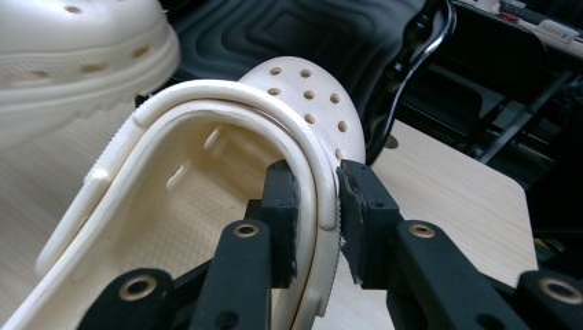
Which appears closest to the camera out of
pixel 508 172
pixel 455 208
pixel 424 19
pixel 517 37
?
pixel 424 19

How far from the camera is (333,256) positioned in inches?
3.49

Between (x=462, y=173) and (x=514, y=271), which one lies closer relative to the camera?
(x=514, y=271)

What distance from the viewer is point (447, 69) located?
149.5cm

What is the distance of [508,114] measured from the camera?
154.7 cm

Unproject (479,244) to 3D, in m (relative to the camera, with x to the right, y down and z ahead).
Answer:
(0.251, 0.106, 0.395)

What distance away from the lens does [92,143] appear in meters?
0.349

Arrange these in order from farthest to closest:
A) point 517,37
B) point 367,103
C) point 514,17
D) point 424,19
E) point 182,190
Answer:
point 514,17
point 517,37
point 424,19
point 367,103
point 182,190

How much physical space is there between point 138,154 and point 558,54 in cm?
139.1

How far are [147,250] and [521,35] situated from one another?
1198 millimetres

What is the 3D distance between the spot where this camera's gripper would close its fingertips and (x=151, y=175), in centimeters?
6.2

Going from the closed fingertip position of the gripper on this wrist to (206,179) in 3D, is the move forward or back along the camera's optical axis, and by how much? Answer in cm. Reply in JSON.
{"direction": "forward", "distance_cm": 5.3}

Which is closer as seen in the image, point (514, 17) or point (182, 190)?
point (182, 190)

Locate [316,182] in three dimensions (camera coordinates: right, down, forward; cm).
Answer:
(0.8, 0.5, 9.2)

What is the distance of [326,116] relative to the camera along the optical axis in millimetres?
151

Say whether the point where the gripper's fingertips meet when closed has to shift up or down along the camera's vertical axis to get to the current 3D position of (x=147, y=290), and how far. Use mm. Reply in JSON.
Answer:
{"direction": "down", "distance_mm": 17}

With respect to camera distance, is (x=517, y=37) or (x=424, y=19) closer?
(x=424, y=19)

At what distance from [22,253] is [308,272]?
0.284 metres

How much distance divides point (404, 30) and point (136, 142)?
1.088 feet

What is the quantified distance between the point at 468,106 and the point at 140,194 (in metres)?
1.414

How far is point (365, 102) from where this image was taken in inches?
11.75

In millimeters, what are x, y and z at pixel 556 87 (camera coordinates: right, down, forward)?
(1225, -357, 1371)

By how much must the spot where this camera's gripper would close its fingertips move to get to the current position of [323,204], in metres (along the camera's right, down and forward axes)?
(0.001, 0.005, -0.022)

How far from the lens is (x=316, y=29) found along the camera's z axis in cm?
34.0

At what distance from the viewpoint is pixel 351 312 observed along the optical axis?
0.285 meters

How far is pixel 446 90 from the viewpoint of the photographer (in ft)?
4.329

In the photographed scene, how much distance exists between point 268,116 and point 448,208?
41.8 cm
